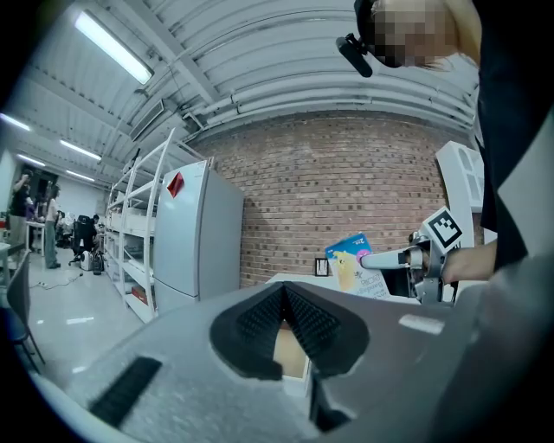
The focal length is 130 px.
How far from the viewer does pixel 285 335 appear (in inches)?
22.31

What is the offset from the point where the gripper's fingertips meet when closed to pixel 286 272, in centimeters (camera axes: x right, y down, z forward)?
(4.5, 41.5, 99.0)

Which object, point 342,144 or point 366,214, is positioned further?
point 342,144

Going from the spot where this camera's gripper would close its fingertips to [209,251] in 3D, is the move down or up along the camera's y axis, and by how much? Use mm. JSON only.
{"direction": "down", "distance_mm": 160}

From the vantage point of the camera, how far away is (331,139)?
1176 millimetres

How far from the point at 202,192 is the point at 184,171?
10.04 inches

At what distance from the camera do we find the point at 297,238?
1.122m

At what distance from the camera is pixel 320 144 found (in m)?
1.199

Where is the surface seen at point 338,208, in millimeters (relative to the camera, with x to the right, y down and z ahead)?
(508, -88, 1068)

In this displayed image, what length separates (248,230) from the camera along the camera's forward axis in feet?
4.099

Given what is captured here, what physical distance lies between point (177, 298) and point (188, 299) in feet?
0.359

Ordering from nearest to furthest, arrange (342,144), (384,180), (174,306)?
(174,306) < (384,180) < (342,144)

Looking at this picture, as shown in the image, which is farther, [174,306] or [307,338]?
[174,306]

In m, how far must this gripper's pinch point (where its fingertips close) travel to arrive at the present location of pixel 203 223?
0.804

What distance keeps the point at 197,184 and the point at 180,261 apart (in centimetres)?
48.7

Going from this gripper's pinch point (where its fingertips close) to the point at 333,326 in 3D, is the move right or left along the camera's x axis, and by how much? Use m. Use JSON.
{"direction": "right", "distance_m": 0.019}

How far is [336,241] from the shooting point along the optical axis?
1.035m

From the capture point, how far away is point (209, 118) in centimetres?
135.5

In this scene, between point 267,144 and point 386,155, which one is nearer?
point 386,155

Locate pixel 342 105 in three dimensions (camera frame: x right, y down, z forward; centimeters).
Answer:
(75.1, -136.8, 118.9)

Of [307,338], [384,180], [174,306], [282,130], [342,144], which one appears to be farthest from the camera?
[282,130]

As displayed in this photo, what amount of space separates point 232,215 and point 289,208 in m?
0.505

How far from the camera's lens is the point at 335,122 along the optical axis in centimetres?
119.7

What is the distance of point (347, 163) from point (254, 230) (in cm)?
109.1

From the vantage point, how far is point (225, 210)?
96.7 centimetres

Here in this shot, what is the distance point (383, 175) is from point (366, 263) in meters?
1.228

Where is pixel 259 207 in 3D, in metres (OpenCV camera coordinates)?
(-0.202, -0.116, 1.257)
